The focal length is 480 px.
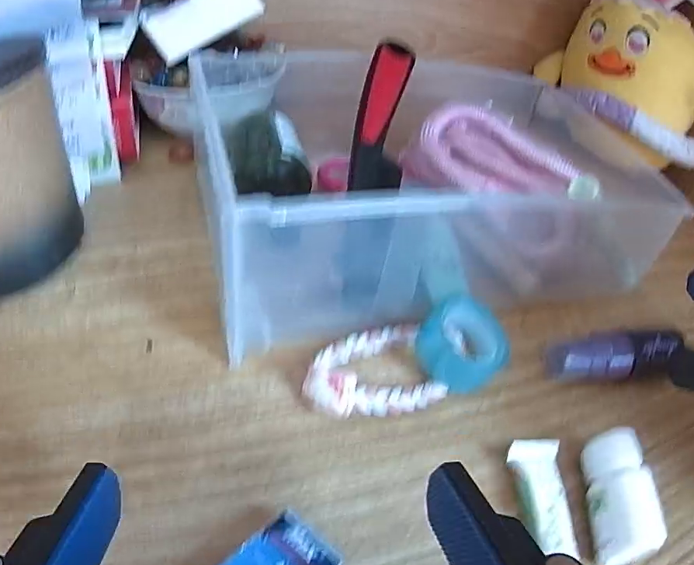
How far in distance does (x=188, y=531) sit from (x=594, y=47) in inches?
18.66

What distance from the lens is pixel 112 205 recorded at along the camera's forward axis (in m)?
0.258

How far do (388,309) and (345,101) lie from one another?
0.157 meters

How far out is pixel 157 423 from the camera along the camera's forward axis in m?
0.165

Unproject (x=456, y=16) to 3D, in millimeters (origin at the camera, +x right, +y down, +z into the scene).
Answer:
(109, -248, 389)

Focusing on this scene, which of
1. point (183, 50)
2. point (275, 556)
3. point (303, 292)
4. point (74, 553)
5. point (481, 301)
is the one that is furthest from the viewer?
point (183, 50)

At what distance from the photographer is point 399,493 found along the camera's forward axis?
0.162 meters

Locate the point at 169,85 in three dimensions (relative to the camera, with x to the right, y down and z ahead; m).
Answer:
(-0.106, -0.128, 0.268)

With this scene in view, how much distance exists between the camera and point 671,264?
0.314 metres

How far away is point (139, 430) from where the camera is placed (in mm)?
162

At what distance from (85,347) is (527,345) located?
0.208 m

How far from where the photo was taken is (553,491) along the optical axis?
158 millimetres

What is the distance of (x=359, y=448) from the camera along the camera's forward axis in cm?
17.3

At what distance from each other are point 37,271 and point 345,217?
0.155 meters

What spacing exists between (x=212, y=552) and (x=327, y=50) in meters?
0.378

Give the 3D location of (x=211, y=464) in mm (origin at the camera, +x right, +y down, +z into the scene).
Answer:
(-48, 65, 158)

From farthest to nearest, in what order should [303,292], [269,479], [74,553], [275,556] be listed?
[303,292] > [269,479] > [275,556] > [74,553]

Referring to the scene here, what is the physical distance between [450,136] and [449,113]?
16 millimetres

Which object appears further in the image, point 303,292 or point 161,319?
point 161,319

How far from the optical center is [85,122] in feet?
0.790

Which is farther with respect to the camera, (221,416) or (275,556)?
(221,416)

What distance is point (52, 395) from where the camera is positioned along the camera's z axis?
0.164m

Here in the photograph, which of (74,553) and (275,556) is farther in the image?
(275,556)
